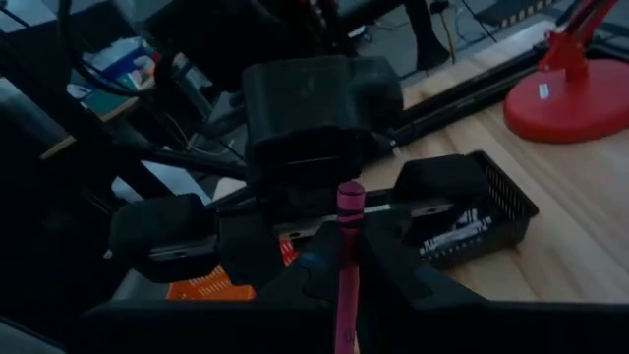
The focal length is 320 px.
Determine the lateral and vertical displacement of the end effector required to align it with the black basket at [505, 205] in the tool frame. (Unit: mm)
Right: 187mm and down: 89mm

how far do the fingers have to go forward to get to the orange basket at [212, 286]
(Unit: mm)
301mm

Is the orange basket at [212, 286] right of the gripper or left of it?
Left

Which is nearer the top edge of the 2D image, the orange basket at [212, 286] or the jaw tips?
The jaw tips

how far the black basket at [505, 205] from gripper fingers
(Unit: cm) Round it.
29cm

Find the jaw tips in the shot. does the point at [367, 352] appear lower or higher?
Lower

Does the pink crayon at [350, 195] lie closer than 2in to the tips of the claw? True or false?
True

